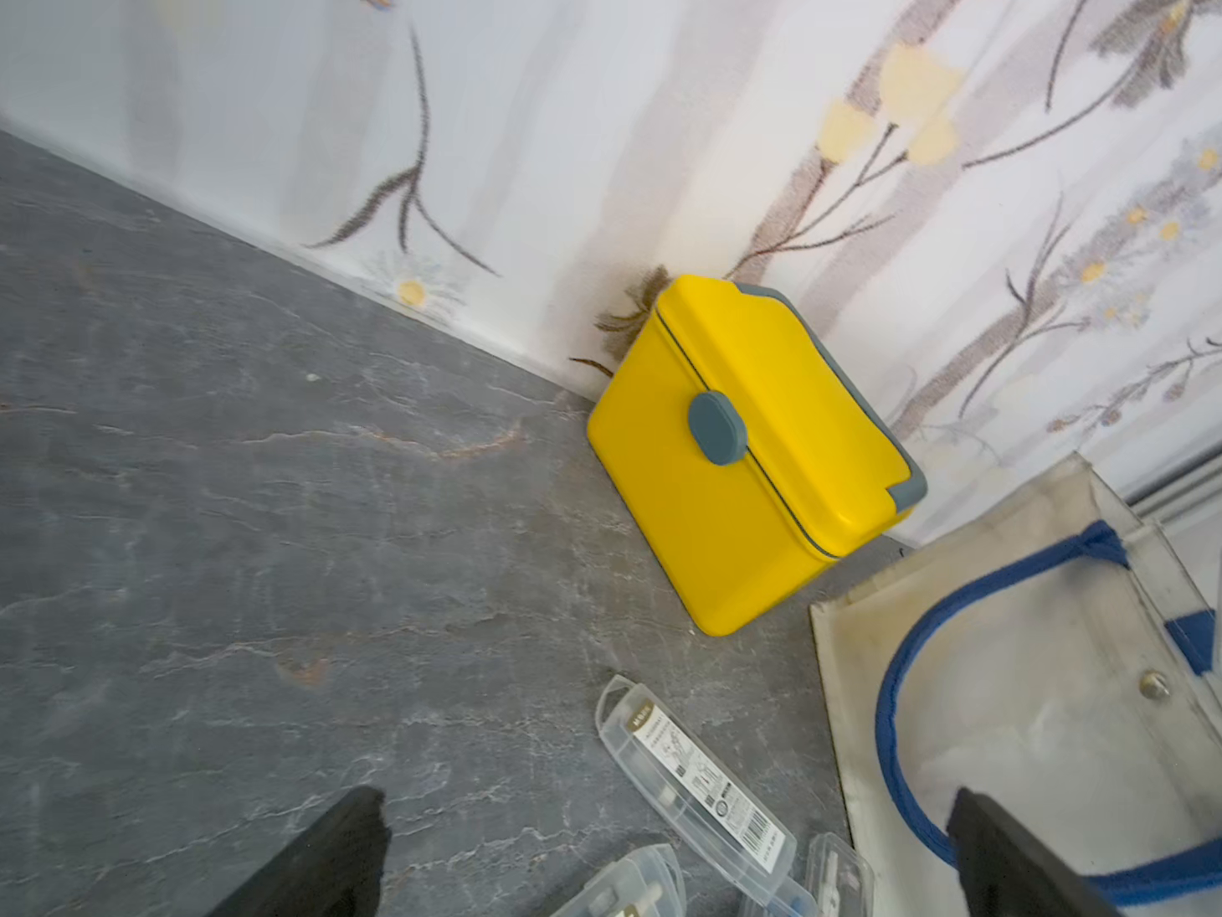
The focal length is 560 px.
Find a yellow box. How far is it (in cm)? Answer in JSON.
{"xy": [757, 466], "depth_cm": 35.0}
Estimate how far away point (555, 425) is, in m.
0.448
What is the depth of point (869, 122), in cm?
40.6
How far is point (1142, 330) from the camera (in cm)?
55.4
